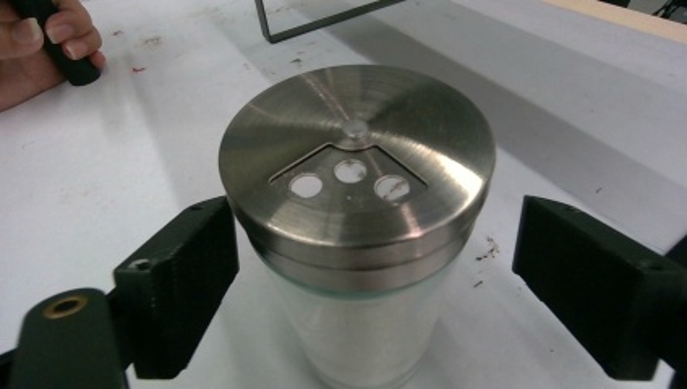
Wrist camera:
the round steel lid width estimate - 4.1 cm
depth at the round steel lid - 5.3 cm
